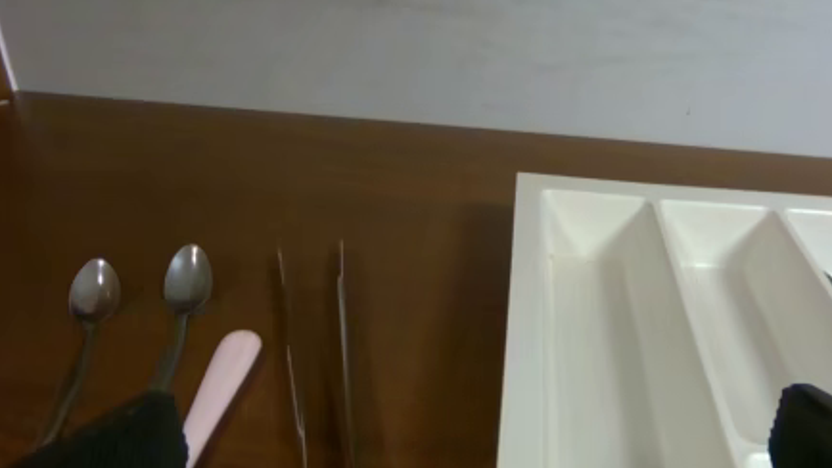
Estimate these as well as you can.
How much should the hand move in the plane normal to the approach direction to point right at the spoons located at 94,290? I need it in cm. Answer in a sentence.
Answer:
In the gripper's frame, pointing the fingers straight at the spoons located at 94,290 calls for a shift of 22.7 cm left and 13.3 cm down.
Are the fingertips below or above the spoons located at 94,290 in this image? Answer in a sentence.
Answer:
The fingertips appear below the spoons located at 94,290 in the image.
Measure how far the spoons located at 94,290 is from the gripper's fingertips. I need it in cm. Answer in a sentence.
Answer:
Right now, the spoons located at 94,290 are 34.9 cm from the gripper tips.
